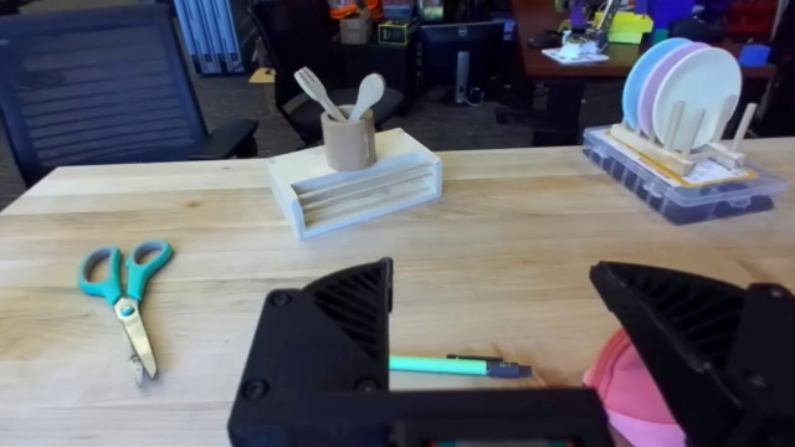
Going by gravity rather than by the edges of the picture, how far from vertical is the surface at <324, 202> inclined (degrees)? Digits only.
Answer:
4
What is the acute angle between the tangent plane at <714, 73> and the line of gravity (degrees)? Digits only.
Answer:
10
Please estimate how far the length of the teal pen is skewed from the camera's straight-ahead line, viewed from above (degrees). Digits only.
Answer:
84
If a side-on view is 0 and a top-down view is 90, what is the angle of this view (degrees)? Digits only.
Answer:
34
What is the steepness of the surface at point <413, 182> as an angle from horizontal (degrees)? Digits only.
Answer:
74
